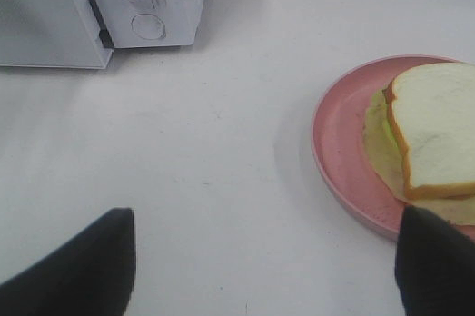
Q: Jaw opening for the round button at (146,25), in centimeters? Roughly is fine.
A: I'd say 4 centimeters.
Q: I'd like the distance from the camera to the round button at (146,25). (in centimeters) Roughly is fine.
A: Depth: 50 centimeters.
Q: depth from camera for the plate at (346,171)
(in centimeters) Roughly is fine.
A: Around 41 centimeters.
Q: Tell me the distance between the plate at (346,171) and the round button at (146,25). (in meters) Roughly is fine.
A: Roughly 0.27 meters in a straight line.
